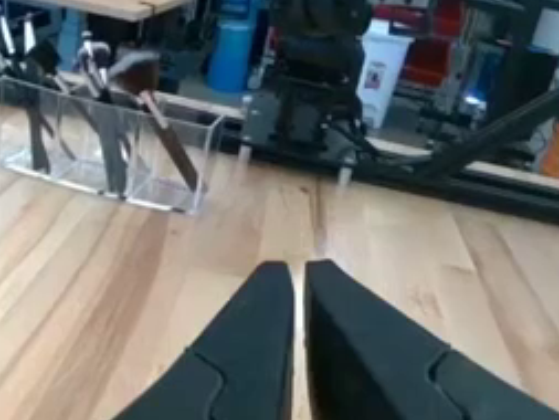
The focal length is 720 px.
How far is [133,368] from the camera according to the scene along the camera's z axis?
1.299 feet

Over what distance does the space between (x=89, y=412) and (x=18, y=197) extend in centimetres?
25.4

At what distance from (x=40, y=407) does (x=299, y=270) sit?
24.5 cm

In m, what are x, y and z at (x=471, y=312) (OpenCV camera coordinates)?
(0.144, 0.077, 0.553)

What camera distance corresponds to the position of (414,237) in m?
0.664

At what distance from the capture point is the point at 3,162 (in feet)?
2.003

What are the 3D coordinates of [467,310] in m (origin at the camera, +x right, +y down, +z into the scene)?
(0.140, 0.075, 0.551)

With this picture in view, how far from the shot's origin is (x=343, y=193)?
729 mm

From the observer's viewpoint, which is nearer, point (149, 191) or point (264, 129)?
point (149, 191)

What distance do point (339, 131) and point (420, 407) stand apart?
0.706 metres

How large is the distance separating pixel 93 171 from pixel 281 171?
0.703 feet

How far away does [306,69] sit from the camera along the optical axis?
73.8 cm

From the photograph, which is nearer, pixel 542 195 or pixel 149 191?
pixel 149 191

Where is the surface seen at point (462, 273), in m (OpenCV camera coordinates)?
(0.152, 0.052, 0.614)

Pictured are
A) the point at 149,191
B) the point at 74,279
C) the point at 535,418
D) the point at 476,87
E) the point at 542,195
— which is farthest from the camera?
the point at 476,87

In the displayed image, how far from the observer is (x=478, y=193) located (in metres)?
0.777

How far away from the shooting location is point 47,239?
506 mm

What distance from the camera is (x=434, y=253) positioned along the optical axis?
641 millimetres

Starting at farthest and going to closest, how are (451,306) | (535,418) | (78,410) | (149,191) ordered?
(149,191), (451,306), (78,410), (535,418)

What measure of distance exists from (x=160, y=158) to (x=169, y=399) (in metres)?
0.542

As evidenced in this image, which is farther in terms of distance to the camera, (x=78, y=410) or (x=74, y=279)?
(x=74, y=279)

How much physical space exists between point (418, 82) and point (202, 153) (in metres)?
3.879

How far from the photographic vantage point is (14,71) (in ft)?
1.916
